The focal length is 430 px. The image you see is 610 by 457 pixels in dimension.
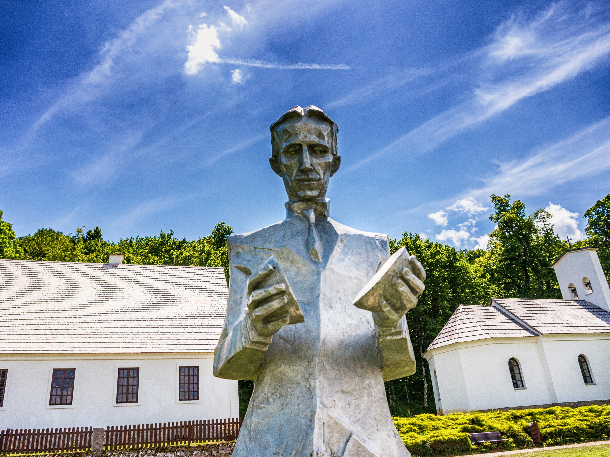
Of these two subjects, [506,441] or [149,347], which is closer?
[506,441]

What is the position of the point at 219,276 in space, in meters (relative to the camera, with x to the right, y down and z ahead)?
(-5.52, 3.09, 27.75)

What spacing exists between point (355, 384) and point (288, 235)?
1.06m

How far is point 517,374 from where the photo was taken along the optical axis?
2422 centimetres

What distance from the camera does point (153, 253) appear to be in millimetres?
49652

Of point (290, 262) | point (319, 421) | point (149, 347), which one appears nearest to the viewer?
point (319, 421)

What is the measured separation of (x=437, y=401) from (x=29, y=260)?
32151mm

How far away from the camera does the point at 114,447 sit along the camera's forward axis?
1777 cm

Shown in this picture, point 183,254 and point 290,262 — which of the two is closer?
point 290,262

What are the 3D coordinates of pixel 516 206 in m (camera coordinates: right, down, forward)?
(20.38, -2.11, 41.78)

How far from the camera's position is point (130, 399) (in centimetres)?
2063

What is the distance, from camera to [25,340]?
20564mm

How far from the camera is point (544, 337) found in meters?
25.0

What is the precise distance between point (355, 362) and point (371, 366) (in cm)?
12

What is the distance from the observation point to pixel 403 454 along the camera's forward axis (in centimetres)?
242

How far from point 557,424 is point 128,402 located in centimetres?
1841

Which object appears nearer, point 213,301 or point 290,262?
point 290,262

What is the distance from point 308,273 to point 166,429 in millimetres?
18897

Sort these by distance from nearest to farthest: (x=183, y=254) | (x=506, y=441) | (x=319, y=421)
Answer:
(x=319, y=421) < (x=506, y=441) < (x=183, y=254)

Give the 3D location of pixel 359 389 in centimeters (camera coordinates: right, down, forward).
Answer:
(31, 91, 244)

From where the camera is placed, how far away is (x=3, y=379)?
64.5 ft

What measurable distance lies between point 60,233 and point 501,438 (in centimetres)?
5581

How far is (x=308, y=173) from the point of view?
306cm
